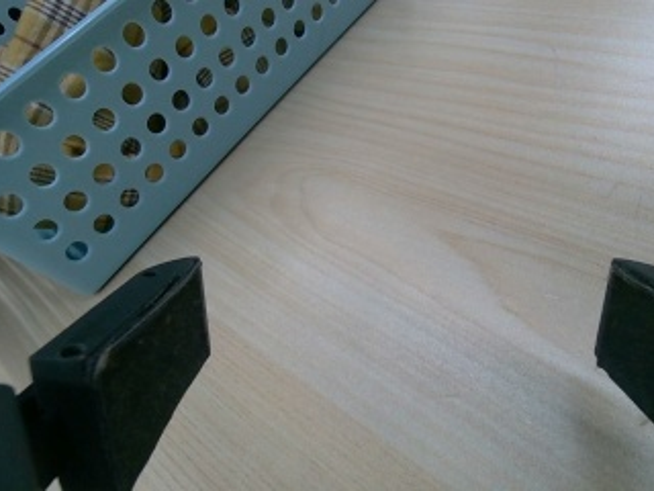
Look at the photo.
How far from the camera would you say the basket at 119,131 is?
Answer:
about 18.2 centimetres
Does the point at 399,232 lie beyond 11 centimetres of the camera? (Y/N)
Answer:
Y
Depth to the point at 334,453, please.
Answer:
about 13.1 centimetres
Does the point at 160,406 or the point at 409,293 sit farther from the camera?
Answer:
the point at 409,293
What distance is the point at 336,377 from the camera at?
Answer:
about 14.4 centimetres
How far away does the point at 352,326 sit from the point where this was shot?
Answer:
about 15.2 centimetres
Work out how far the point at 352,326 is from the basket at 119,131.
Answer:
about 12.0 centimetres
